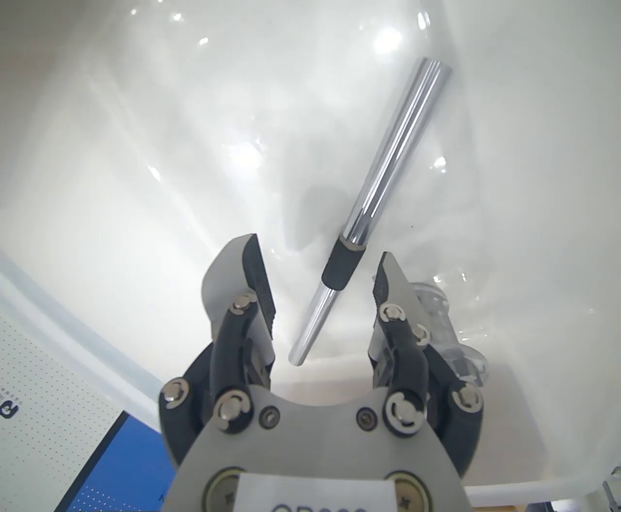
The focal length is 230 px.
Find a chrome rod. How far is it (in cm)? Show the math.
Location: (387, 174)
Edges: (352, 206), (379, 218)
Size in the image = sqrt((379 - 352)^2 + (218 - 206)^2) = 30 px
Actual size: about 1.6 cm
Depth = focal length * actual size / size in the image = 230 * 1.6 / 30 = 12.3 cm
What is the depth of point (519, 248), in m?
0.130
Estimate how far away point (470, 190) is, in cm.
11.7
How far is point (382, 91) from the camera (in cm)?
10.0
